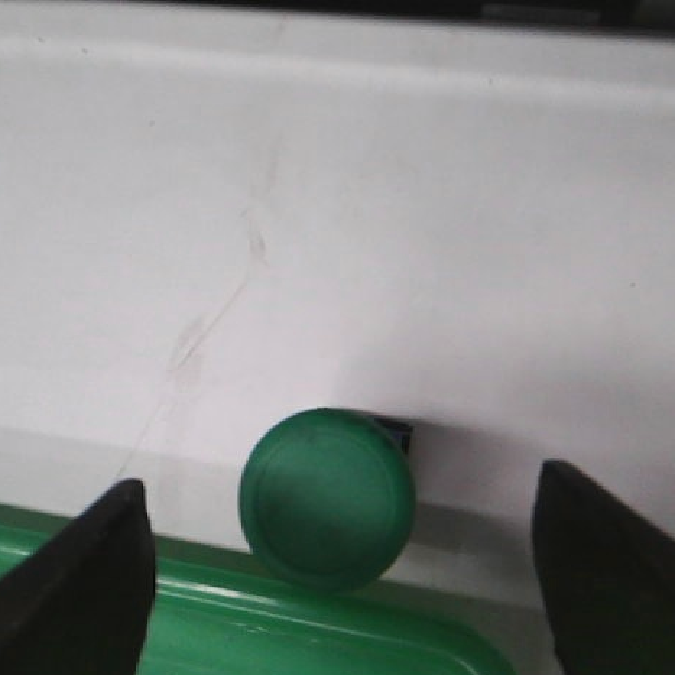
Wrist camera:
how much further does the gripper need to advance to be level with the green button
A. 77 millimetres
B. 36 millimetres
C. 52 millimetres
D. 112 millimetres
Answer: B
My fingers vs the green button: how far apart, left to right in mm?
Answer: 5 millimetres left
